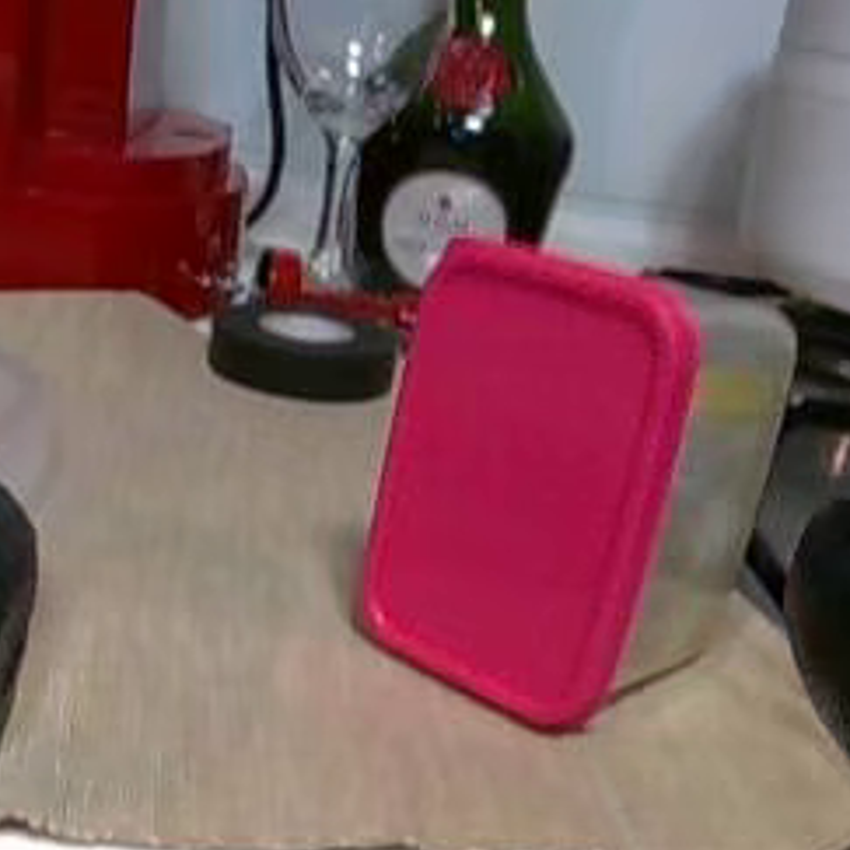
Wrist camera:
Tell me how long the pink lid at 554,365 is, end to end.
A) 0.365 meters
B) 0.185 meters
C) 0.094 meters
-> C
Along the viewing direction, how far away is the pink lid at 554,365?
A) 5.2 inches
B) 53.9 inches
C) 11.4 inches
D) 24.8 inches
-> C
